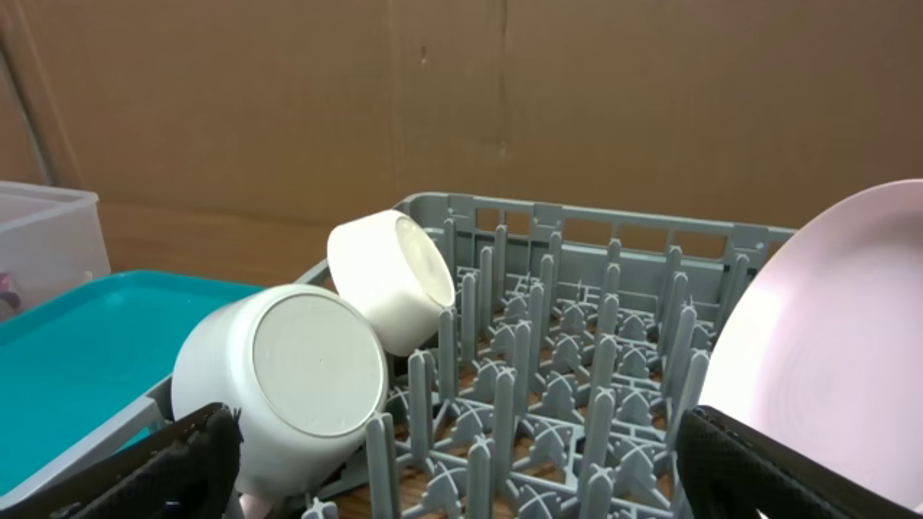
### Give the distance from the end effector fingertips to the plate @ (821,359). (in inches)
9.8

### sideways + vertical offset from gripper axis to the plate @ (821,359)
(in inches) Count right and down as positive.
7.6, 3.2

